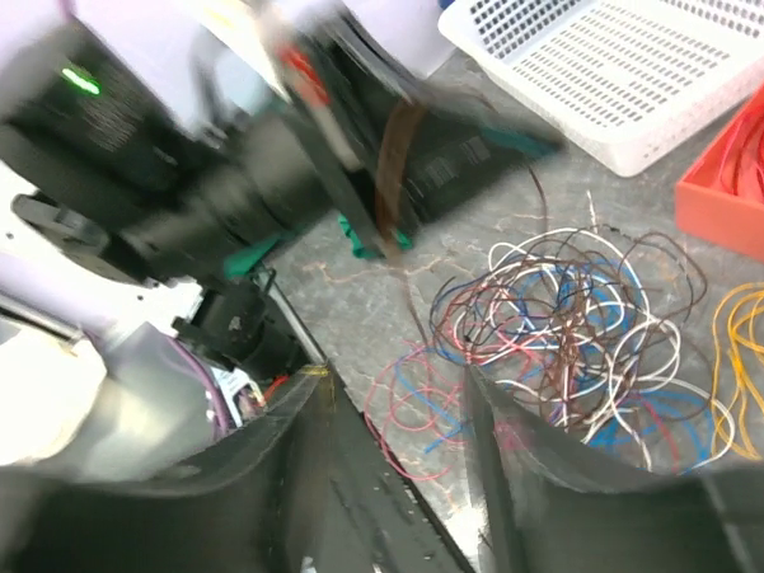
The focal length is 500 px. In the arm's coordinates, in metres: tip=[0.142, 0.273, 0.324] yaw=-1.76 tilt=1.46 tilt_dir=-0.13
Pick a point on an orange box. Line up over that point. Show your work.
Orange box: at (741, 222)
Going straight down, the gripper lands at: (568, 529)
Error right in the image ≈ 0.183 m
Error up in the image ≈ 0.205 m
Image right, in the arm's axes = (cos(yaw), sin(yaw)) = (cos(-1.76), sin(-1.76)) = (-0.188, -0.982)
Image up, in the arm's axes = (-sin(yaw), cos(yaw)) = (0.982, -0.188)
Move = error right × image right + error up × image up = 0.183 × (-0.188, -0.982) + 0.205 × (0.982, -0.188) = (0.167, -0.218) m
Target = tip + move = (0.142, 0.273) + (0.167, -0.218) = (0.309, 0.055) m
Distance to move = √(0.167² + (-0.218)²) = 0.275 m
Already lined up (within 0.02 m)? 0.275 ≥ 0.02, so no
